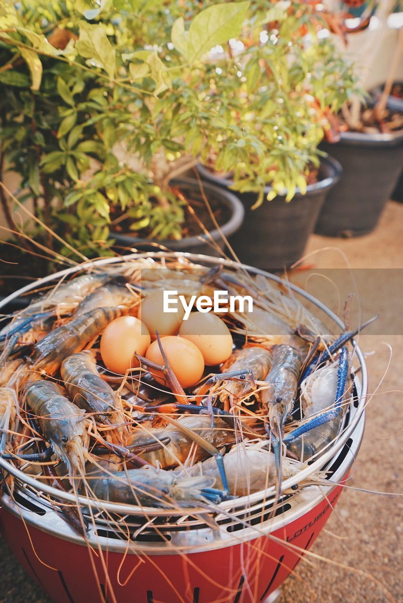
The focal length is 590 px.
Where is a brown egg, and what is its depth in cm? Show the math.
Location: (178, 360)
Edges: (151, 344), (202, 374)
Size in pixels = √((202 − 151)² + (374 − 344)²) = 59 px
Real size ≈ 5.7 cm
Depth = focal length × real size ÷ size in pixels = 590 × 5.7 ÷ 59 = 57.0 cm
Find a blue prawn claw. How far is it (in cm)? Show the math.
Location: (336, 405)
Edges: (286, 443), (348, 354)
Size in pixels = √((348 − 286)² + (443 − 354)²) = 108 px
Real size ≈ 9.4 cm
Depth = focal length × real size ÷ size in pixels = 590 × 9.4 ÷ 108 = 51.4 cm
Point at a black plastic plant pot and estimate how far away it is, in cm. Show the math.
Location: (278, 220)
Edges: (234, 250), (341, 172)
Size in pixels = √((341 − 234)² + (250 − 172)²) = 132 px
Real size ≈ 25.7 cm
Depth = focal length × real size ÷ size in pixels = 590 × 25.7 ÷ 132 = 114.9 cm
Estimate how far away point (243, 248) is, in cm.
116.6
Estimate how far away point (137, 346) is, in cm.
57.8
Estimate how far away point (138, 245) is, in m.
0.868
